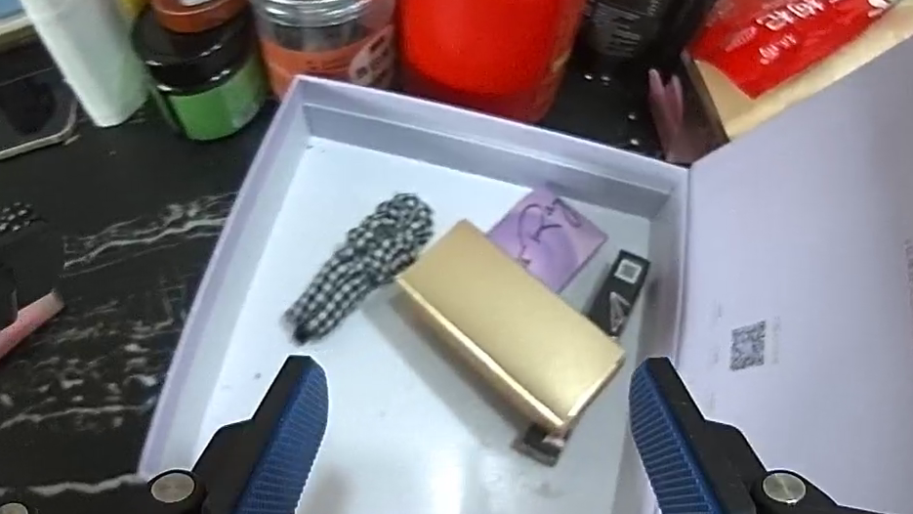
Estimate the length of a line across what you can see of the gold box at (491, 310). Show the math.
Real size ≈ 10.2 cm
Edge pixels: (425, 248), (590, 403)
Size in the image = √((590 - 425)² + (403 - 248)²) = 226 px
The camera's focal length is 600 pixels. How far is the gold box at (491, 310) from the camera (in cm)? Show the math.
Depth = focal length · real size / size in the image = 600 · 10.2 / 226 = 27.1 cm
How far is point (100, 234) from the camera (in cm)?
31.9
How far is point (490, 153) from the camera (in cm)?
33.8
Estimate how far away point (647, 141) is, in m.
0.390
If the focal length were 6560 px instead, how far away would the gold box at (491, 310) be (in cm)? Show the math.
Depth = focal length · real size / size in the image = 6560 · 10.2 / 226 = 296.1 cm
